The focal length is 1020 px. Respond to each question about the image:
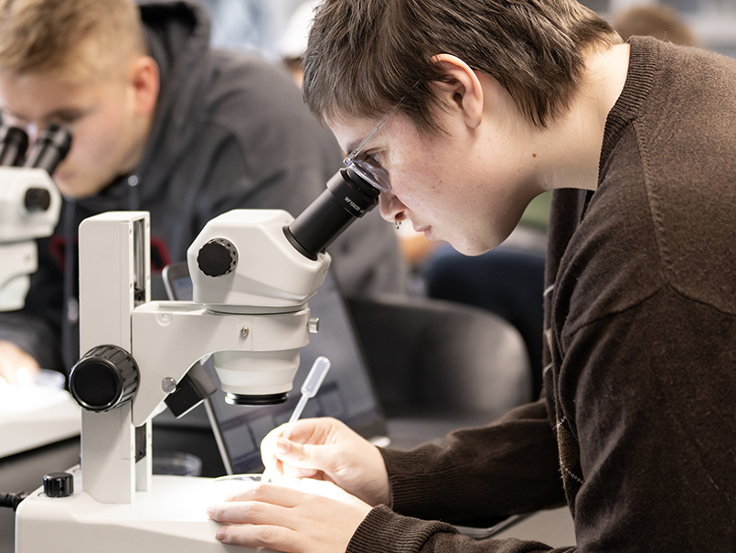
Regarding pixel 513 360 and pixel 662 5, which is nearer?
pixel 513 360

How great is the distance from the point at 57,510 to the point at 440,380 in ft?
3.03

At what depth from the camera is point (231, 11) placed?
17.5ft

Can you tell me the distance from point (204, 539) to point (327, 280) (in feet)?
2.01

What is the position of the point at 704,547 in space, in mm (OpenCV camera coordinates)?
(271, 219, 820)

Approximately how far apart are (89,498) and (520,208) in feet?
1.83

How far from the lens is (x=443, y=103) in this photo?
97 cm

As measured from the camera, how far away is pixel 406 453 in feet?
4.17

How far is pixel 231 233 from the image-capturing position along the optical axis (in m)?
1.02

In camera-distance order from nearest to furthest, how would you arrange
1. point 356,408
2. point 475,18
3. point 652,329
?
point 652,329
point 475,18
point 356,408

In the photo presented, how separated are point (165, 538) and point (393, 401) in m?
0.88

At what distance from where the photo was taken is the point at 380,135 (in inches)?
40.1

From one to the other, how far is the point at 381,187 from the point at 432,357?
2.85 ft

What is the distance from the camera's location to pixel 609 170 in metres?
0.90

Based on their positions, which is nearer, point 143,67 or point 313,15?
point 313,15

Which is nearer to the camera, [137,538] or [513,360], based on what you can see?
[137,538]

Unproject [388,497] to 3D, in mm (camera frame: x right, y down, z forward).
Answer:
(24, 265, 1224)

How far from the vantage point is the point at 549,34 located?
0.96 metres

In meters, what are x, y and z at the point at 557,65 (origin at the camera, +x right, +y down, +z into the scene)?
(0.18, -0.20, 0.96)

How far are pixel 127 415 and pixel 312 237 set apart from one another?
11.0 inches

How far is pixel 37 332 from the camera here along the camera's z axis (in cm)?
204

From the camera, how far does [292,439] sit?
1.22 metres

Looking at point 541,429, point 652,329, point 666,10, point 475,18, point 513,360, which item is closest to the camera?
point 652,329
